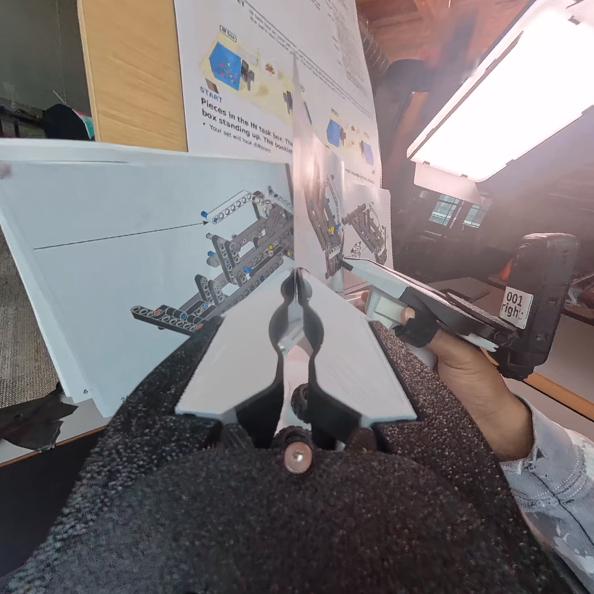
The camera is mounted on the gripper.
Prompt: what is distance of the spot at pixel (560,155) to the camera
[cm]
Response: 45.8 cm.

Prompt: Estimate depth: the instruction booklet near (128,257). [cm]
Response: 13.7 cm.

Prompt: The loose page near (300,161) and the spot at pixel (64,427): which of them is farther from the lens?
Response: The spot at pixel (64,427).

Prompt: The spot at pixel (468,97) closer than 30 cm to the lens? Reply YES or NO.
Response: NO.

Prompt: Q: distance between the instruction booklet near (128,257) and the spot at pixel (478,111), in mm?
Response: 584 mm.

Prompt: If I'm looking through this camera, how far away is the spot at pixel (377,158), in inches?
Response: 13.8 in.

